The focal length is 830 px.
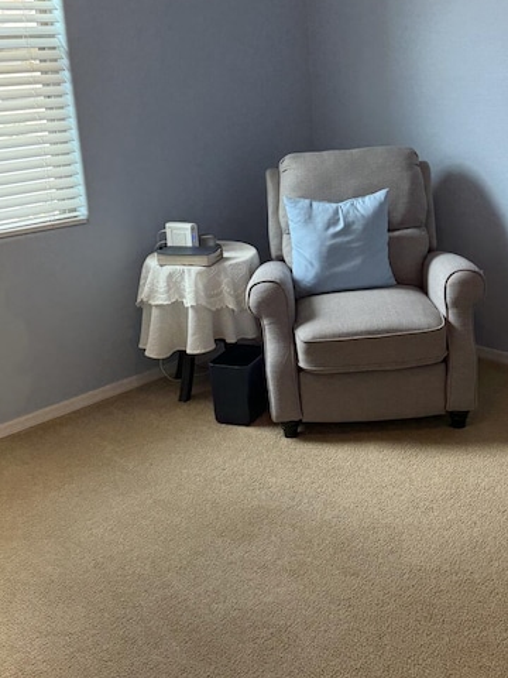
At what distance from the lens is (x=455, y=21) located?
3482 mm

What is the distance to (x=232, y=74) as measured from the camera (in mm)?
3845

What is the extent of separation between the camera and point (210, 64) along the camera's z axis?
3.75 metres

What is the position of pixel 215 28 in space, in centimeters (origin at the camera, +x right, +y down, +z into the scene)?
(-18, -143, 373)

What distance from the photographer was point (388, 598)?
226 centimetres

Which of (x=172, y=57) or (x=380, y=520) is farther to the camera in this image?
(x=172, y=57)

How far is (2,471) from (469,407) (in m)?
1.73

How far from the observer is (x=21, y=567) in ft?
8.43

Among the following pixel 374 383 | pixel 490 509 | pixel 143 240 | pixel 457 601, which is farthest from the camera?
pixel 143 240

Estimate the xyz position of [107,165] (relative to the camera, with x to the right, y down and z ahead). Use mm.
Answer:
(-614, -732, 3504)

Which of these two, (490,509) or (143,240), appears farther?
(143,240)

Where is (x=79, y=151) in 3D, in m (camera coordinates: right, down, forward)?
(-0.71, -0.77, 3.41)

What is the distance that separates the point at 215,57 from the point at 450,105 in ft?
3.64

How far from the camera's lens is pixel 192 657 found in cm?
213

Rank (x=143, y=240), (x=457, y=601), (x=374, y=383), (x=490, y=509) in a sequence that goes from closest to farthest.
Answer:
(x=457, y=601), (x=490, y=509), (x=374, y=383), (x=143, y=240)

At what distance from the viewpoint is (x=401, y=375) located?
3.07 m

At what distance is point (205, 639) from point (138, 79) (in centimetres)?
233

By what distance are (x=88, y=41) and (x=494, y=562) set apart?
8.15 ft

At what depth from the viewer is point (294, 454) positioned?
3.10 m

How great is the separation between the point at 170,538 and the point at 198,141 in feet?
6.24

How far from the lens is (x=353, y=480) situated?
2871mm

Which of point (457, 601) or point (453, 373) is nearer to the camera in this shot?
point (457, 601)

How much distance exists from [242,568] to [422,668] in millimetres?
637
